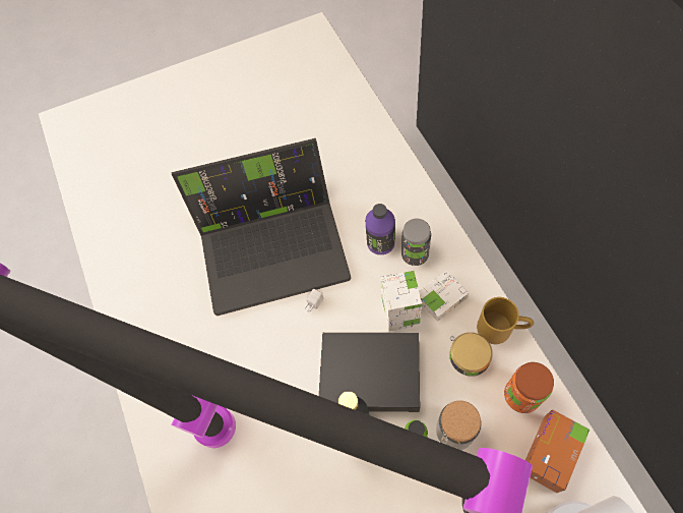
3D dist the bottle @ 380,230 to the can @ 471,354 (meters) ... 0.3
camera-to-can @ 471,354 distance (meters) ... 1.1
the spot at 415,402 z-depth (meters) ... 1.1
measured distance the box @ 556,451 to the spot at 149,320 (meters) ... 0.9
the bottle @ 380,230 depth (from camera) (meters) ... 1.2
the jar @ 529,387 depth (meters) ... 1.0
